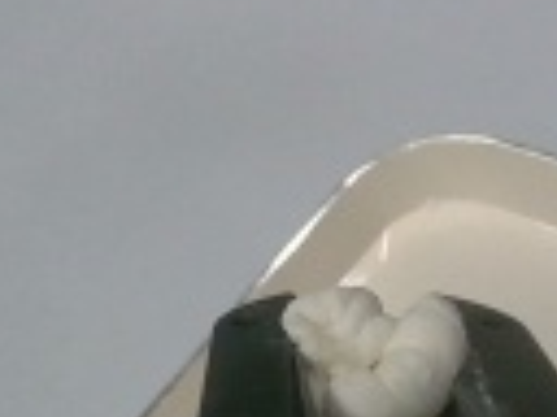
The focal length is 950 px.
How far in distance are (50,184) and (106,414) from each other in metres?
0.102

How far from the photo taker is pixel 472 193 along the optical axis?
251 mm

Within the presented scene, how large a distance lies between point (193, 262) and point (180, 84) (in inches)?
3.28

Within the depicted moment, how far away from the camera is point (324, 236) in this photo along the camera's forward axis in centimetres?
24.7

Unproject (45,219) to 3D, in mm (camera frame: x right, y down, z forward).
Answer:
(-77, 4, 315)

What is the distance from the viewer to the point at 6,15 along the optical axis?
0.413m

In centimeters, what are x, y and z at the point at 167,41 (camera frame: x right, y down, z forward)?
(-4.1, -6.0, 35.8)

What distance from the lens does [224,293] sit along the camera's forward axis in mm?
266

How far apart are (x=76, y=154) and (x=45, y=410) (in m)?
0.104

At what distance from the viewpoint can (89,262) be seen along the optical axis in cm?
29.4

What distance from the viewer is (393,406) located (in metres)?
0.093

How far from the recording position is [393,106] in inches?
11.57

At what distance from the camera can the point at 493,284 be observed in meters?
0.236

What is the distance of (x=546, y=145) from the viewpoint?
0.862ft

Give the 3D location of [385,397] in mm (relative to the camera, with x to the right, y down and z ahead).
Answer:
(11, 19, 93)
